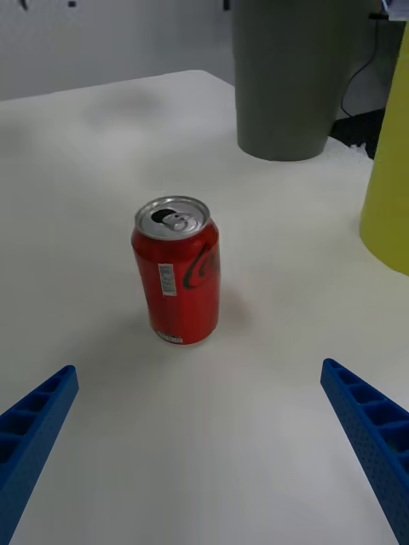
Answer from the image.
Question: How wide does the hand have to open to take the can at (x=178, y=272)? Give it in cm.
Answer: The true width of the can at (x=178, y=272) is 6.2 cm.

